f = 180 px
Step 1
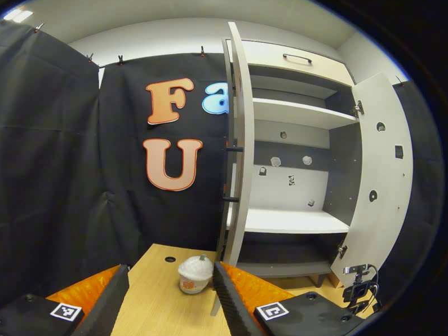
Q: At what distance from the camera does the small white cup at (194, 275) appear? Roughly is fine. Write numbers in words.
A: Five hundred seven millimetres
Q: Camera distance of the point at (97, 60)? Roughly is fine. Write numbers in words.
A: Eight hundred seventy-two millimetres
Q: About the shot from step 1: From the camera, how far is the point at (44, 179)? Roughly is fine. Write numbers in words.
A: Four hundred forty millimetres
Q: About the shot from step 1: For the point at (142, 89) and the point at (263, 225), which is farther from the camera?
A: The point at (142, 89)
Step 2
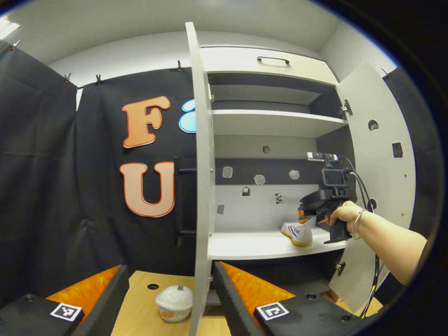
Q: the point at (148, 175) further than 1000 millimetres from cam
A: No
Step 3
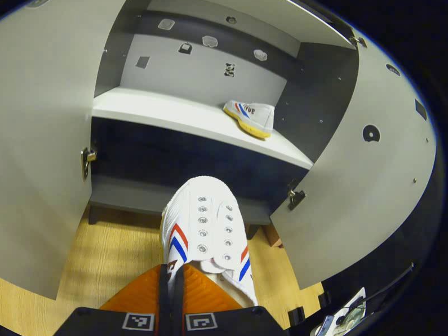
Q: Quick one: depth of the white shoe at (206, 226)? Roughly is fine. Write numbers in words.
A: One hundred forty-two millimetres
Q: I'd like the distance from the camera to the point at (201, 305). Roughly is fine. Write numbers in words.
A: Sixty-seven millimetres
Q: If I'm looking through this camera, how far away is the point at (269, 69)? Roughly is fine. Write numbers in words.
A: Four hundred seventy-nine millimetres
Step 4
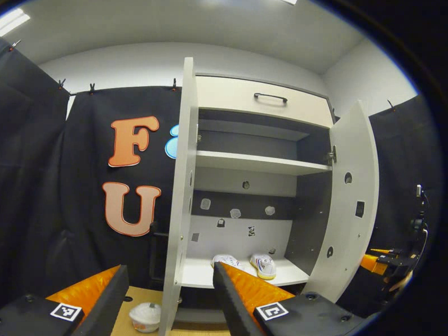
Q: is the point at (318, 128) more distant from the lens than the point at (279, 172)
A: No
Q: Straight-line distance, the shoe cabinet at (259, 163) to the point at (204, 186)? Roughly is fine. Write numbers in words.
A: Two hundred ninety-five millimetres
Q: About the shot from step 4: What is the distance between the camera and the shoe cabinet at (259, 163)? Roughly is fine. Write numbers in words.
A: Five hundred sixty-nine millimetres
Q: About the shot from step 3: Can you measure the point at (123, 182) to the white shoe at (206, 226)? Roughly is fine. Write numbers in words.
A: Three hundred eighty-seven millimetres
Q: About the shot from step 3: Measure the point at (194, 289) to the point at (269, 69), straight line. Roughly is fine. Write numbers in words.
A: Six hundred eleven millimetres
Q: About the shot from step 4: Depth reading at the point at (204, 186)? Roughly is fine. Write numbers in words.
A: Seven hundred sixty-one millimetres
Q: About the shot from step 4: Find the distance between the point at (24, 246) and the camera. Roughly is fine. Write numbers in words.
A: Two hundred eighty-three millimetres
